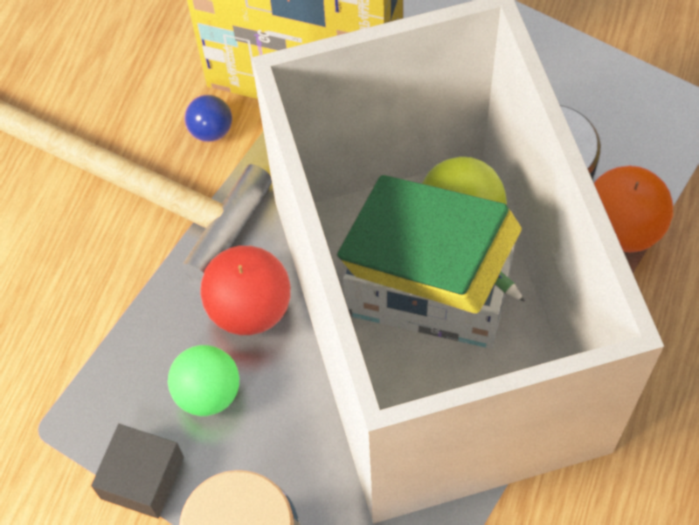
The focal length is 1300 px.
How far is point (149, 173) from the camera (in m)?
1.138
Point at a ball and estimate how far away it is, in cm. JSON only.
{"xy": [208, 118], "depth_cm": 114.4}
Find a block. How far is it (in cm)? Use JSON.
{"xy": [138, 471], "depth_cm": 100.2}
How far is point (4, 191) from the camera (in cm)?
116.3
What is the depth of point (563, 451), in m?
0.990
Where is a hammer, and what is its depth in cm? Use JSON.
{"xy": [150, 185], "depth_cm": 113.1}
